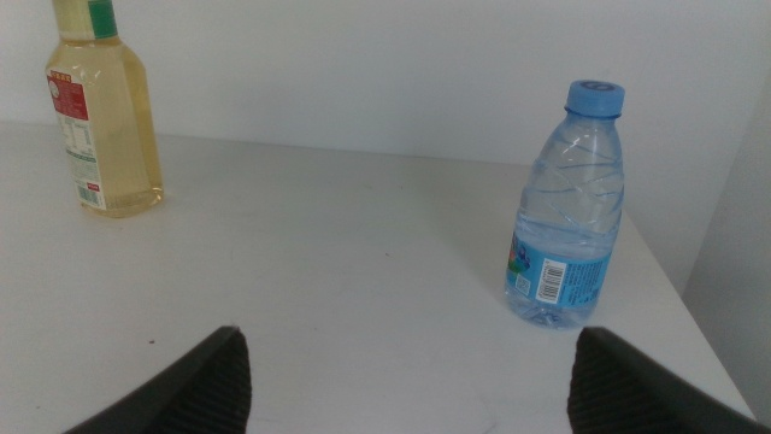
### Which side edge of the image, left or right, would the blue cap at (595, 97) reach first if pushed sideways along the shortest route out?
Right

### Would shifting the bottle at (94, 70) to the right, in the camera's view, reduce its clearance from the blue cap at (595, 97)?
Yes

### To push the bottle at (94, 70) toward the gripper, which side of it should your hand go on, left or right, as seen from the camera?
Left

